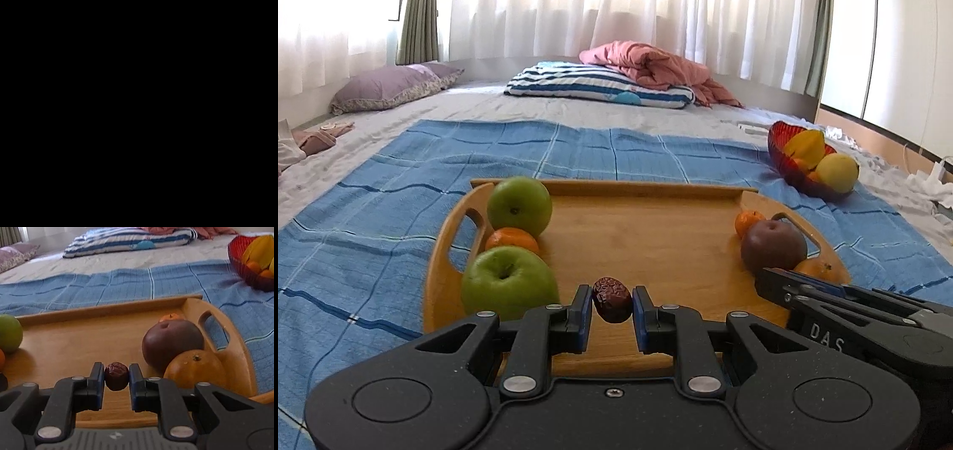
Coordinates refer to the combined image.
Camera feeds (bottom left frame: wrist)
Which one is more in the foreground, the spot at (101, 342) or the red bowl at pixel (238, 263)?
The spot at (101, 342).
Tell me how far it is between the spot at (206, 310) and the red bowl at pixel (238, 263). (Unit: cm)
22.9 cm.
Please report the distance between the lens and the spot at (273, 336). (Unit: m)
0.261 m.
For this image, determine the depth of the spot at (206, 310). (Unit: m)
0.302 m.
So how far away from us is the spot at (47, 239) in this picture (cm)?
156.6 cm.
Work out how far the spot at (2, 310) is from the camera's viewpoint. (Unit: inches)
18.1 in.
